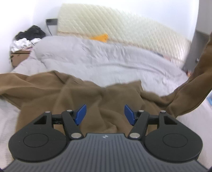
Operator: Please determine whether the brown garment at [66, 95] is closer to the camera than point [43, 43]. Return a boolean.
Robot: True
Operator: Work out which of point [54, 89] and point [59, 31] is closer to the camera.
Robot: Point [54, 89].
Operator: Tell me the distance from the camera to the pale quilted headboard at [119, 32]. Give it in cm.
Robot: ~100.4 centimetres.
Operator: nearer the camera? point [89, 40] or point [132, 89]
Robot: Point [132, 89].
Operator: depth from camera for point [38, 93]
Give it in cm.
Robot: ~32.3 centimetres.
